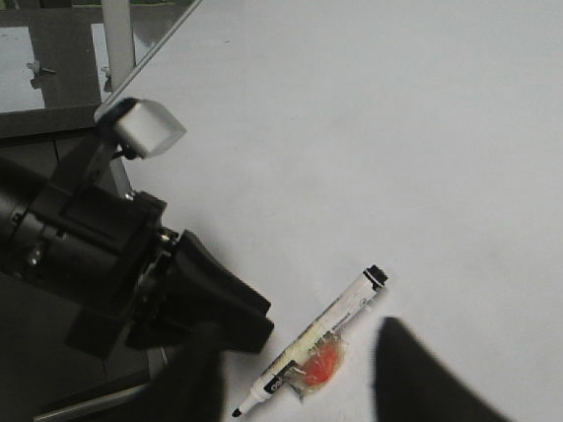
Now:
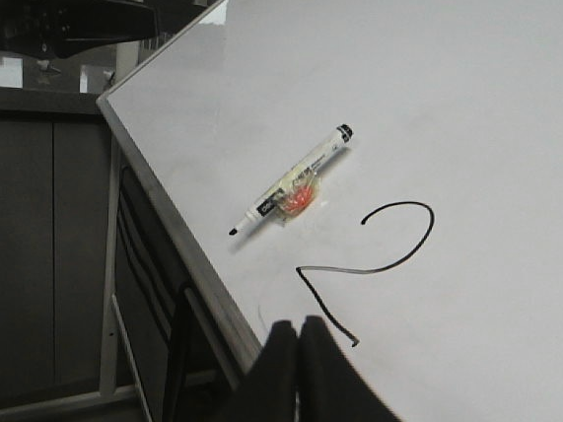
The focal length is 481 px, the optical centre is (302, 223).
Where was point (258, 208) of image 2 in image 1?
[266, 387]
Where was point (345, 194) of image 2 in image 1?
hidden
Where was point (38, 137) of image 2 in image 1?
[39, 160]
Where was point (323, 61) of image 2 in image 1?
[347, 118]
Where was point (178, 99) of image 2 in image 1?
[177, 139]
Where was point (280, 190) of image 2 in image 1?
[293, 363]
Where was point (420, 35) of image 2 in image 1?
[481, 101]
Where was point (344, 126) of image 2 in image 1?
[373, 269]
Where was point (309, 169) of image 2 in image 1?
[329, 333]
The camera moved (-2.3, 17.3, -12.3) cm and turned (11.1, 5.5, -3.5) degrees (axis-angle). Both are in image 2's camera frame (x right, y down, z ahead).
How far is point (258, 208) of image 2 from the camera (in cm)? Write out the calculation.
Match in image 1: (266, 387)
Lens distortion: small
Corrected for the turn = (266, 387) rotated by (-11.1, -5.5, 3.5) degrees = (199, 499)
Disparity in y = 499 − 208 = 291 px
Pixels from centre = 499 − 223 = 276 px
Depth = (focal length × move down − pixels from centre × move ahead) / disparity = (481 × 17.3 − 276 × (-12.3)) / 291 = (8321.3 − (-3394.8)) / 291 = 11716.1 / 291 = 40.3 cm
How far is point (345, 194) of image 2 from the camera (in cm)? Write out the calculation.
Match in image 1: hidden, so can't triangulate
Depth by eye ≈ 39.8 cm
